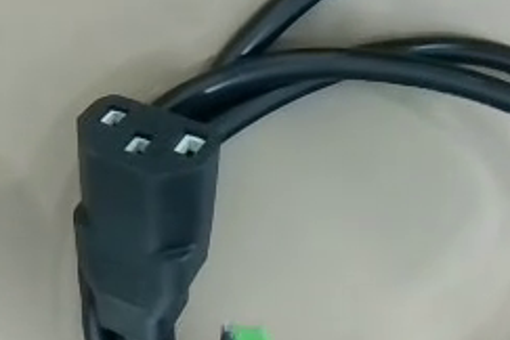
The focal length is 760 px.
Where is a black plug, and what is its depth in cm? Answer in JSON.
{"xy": [145, 158], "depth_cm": 11.8}
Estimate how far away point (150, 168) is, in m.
0.117
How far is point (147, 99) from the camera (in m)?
0.153
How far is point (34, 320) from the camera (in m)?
0.161
